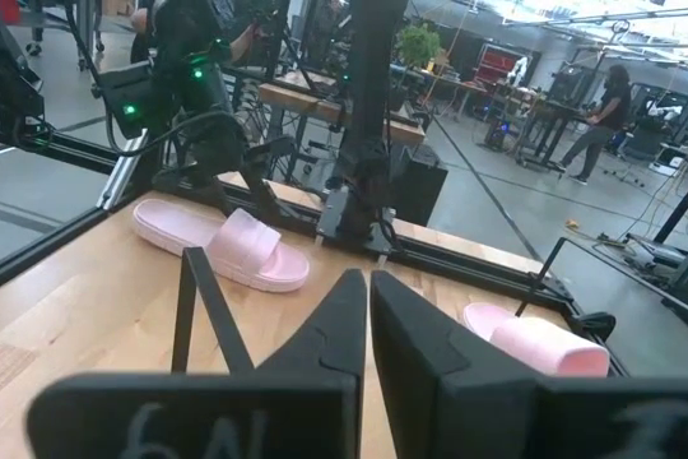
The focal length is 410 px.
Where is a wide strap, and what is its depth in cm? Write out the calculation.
Position in the image: (242, 244)
Edges: (219, 229), (267, 259)
Span in pixels = sqrt((267 - 219)**2 + (259 - 229)**2) = 57 px
Physical span ~ 6.9 cm
Distance = focal length * physical span / span in pixels = 410 * 6.9 / 57 = 49.6 cm
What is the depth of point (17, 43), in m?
0.616
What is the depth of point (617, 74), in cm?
399.7
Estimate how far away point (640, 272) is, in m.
3.203
